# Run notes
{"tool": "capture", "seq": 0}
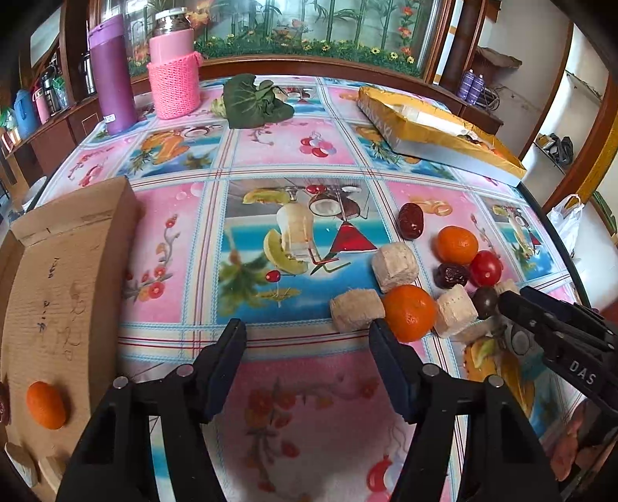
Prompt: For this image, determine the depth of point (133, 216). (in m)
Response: Roughly 0.15 m.

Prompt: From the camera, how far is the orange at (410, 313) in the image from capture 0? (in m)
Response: 0.11 m from the camera.

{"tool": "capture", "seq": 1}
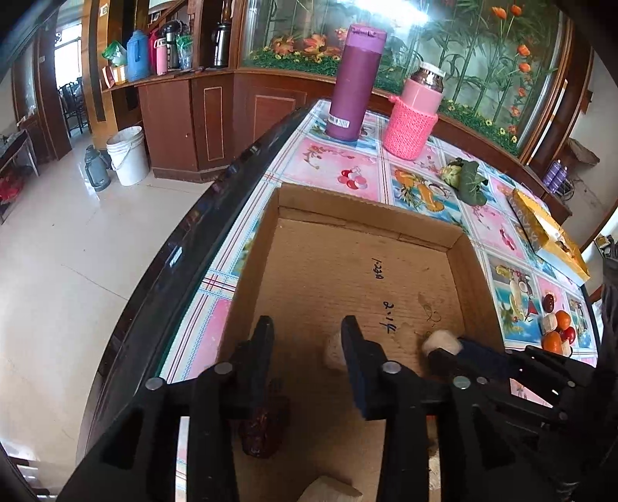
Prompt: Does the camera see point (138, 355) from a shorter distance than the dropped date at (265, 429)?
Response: nope

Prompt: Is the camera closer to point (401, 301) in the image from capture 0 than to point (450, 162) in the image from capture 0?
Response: yep

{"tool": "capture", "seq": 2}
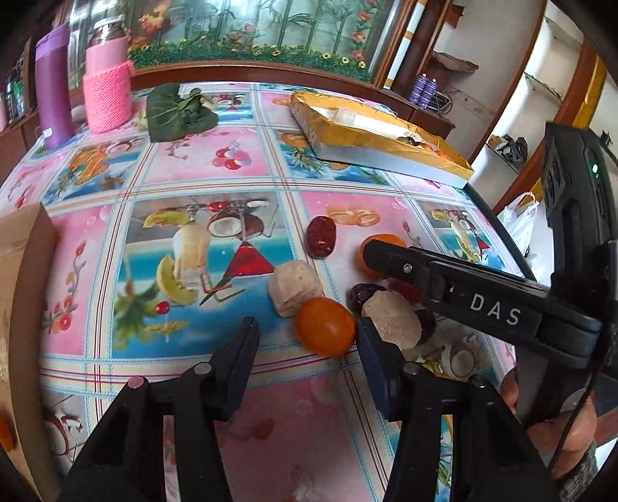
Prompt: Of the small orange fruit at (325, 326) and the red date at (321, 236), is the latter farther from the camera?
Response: yep

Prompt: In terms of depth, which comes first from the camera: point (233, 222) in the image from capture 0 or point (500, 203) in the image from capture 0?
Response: Point (233, 222) in the image from capture 0, by the look of it.

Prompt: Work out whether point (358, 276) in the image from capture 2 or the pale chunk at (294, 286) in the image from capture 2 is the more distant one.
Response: My answer is point (358, 276) in the image from capture 2.

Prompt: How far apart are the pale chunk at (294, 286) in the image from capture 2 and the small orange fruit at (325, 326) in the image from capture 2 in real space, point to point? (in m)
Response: Just about 0.03 m.

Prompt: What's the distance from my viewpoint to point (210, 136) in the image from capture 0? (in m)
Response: About 0.24 m from the camera.

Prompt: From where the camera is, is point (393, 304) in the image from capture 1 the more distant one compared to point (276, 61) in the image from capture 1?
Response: nope

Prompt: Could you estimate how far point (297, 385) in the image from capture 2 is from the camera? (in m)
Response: Point (297, 385) in the image from capture 2 sits about 0.11 m away.

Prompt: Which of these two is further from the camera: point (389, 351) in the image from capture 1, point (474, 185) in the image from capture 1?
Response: I'd go with point (474, 185) in the image from capture 1.

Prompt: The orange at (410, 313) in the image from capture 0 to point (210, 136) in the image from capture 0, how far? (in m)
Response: Around 0.28 m.

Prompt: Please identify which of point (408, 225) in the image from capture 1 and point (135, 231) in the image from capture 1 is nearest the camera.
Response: Point (408, 225) in the image from capture 1 is nearer the lens.

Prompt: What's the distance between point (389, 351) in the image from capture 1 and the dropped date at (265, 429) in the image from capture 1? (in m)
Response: 0.10 m

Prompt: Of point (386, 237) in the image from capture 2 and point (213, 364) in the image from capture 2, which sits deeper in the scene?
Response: Point (386, 237) in the image from capture 2 is more distant.

